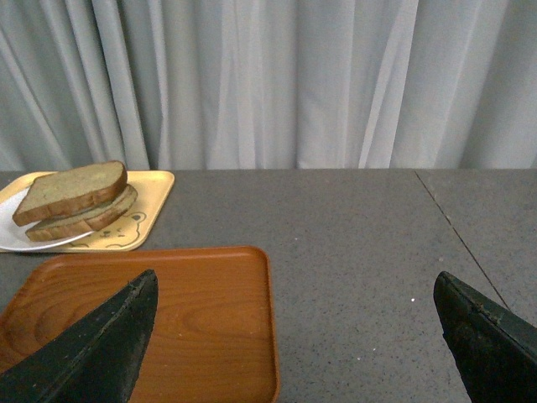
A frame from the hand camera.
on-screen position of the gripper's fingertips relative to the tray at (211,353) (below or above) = above
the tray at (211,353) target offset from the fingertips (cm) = left by 7, then down by 23, then forward by 14
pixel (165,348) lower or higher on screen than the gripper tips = lower
